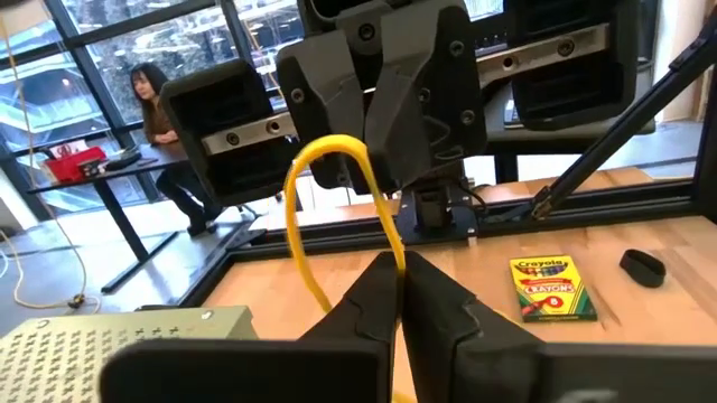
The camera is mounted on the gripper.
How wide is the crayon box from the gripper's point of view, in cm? Approx. 7.2 cm
